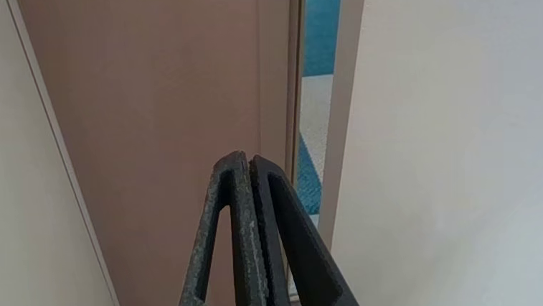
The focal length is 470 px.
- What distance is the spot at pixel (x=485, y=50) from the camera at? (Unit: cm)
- Approx. 47.6 centimeters
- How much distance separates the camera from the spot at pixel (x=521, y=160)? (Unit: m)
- Approx. 0.595 meters
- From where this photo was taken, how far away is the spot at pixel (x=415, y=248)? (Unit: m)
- Approx. 0.640 meters
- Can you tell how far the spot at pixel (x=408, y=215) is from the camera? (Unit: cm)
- Approx. 59.3 centimeters
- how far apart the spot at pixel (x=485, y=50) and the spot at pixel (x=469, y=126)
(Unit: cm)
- Approx. 8.8 centimeters
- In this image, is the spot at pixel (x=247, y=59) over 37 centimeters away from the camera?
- Yes
